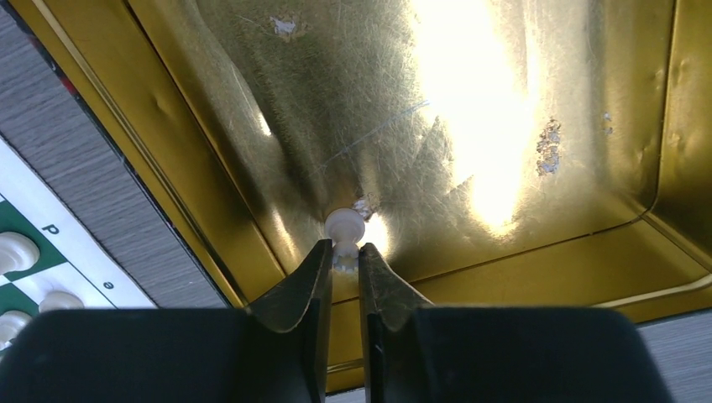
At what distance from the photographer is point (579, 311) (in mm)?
34

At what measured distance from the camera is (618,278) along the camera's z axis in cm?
14.5

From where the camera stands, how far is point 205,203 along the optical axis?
0.412 feet

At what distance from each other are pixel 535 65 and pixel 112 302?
0.740 ft

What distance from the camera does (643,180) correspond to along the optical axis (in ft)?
0.503

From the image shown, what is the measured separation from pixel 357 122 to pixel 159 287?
0.133 meters

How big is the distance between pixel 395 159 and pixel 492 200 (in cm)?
4.8

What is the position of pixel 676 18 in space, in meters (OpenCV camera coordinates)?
(0.110, -0.064, 0.122)

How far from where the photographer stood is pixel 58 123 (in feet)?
0.464

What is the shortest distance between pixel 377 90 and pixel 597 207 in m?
0.112

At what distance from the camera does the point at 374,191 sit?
0.512 ft

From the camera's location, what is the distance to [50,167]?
0.151 metres

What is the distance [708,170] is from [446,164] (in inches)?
3.78

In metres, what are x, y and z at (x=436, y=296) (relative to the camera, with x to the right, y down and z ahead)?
(0.040, 0.043, 0.170)

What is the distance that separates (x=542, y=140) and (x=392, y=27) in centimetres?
7.5

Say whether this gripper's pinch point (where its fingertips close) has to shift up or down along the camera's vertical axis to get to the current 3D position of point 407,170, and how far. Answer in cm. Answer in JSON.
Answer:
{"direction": "up", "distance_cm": 3.3}

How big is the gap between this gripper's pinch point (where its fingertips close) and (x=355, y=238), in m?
0.008

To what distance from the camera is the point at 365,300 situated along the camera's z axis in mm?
89

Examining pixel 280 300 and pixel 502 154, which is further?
pixel 502 154

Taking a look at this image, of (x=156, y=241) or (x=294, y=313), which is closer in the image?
(x=294, y=313)

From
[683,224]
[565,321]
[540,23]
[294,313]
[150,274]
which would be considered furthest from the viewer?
[150,274]

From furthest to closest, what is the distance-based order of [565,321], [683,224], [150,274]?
[150,274], [683,224], [565,321]

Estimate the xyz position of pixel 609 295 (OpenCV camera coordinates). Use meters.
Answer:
(0.101, 0.035, 0.141)

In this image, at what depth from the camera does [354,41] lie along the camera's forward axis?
12.5cm

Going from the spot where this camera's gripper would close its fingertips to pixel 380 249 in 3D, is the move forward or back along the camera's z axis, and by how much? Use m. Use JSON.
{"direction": "forward", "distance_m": 0.023}

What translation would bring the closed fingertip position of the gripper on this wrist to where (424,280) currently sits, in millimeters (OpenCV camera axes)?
(39, 19, 31)
